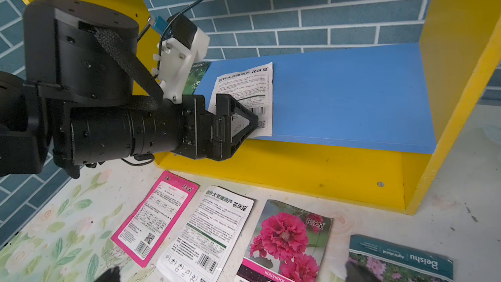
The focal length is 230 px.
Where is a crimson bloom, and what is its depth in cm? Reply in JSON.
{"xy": [283, 235], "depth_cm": 37.3}
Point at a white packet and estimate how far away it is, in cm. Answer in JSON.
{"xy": [191, 261], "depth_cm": 38.9}
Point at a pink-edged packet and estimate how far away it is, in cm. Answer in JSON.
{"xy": [140, 236], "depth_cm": 45.4}
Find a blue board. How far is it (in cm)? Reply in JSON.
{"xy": [351, 97], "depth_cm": 32.4}
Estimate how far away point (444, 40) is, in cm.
24.9
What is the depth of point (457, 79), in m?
0.210
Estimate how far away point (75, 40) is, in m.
0.154
